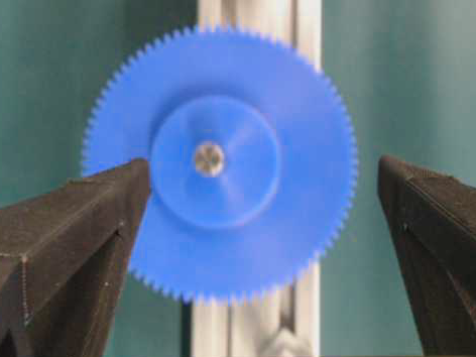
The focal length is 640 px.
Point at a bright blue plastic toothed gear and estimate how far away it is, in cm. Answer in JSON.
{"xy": [242, 130], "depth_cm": 27.9}
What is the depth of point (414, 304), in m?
0.138
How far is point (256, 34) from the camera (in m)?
0.289
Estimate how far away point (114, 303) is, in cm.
14.2
